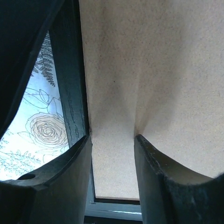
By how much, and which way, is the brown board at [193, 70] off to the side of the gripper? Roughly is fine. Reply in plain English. From here, 0.05m right.
